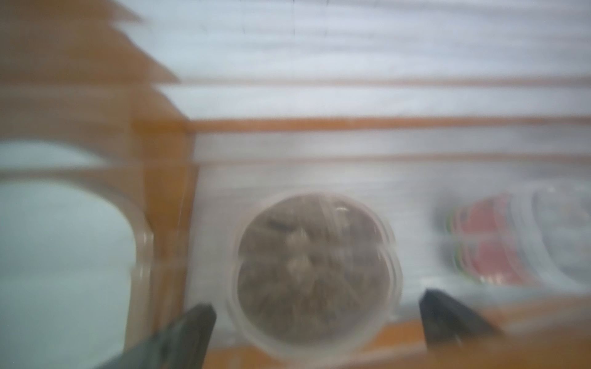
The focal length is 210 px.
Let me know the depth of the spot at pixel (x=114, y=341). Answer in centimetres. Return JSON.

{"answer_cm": 13.9}

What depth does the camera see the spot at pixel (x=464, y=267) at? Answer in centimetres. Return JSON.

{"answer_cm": 17.3}

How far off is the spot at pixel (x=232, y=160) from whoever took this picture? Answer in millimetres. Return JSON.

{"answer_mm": 184}

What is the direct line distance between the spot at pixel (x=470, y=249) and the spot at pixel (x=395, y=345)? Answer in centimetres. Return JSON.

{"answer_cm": 9.7}

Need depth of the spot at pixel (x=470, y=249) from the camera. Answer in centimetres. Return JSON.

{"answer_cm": 17.3}

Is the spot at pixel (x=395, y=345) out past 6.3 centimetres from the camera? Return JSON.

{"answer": true}

